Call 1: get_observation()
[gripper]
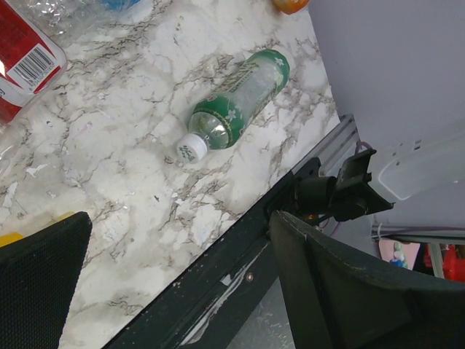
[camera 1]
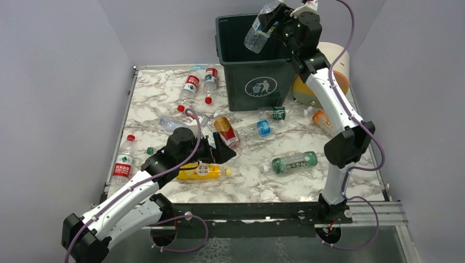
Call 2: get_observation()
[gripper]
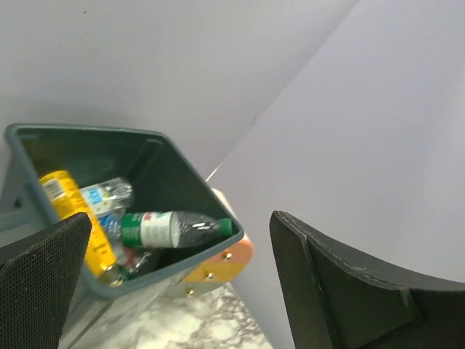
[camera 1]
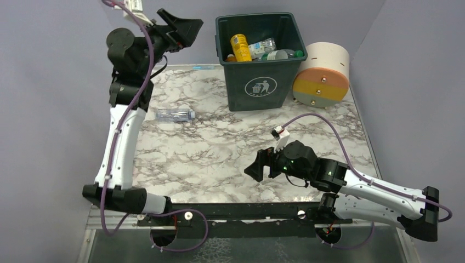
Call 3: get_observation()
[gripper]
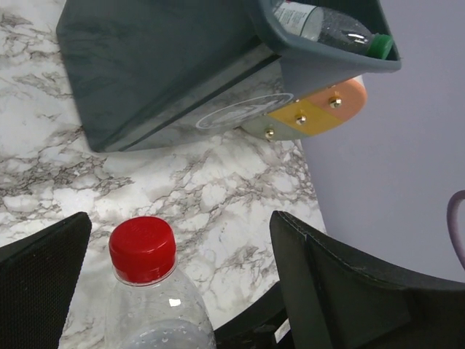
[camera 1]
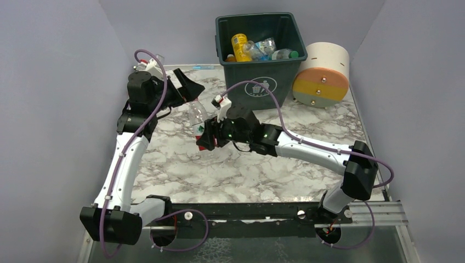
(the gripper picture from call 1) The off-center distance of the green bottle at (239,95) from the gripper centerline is 0.062 metres right.
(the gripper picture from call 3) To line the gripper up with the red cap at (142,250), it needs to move 0.017 metres left.
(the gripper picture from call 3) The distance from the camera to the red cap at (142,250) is 0.145 metres.
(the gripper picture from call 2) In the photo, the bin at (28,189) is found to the left of the gripper.
